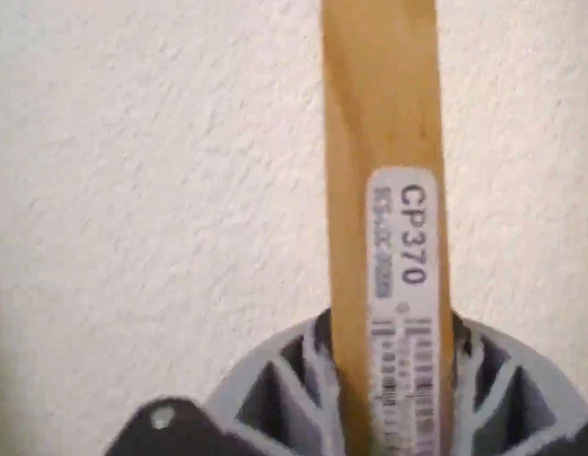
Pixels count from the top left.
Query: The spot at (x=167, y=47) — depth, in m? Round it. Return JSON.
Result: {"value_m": 0.25}
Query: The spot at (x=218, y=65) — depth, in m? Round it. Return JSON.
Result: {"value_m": 0.24}
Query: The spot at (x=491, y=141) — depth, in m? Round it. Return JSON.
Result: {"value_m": 0.22}
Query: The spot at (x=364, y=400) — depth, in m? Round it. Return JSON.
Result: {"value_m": 0.09}
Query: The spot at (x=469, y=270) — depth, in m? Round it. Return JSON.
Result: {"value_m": 0.21}
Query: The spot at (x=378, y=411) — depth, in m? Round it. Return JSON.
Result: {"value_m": 0.09}
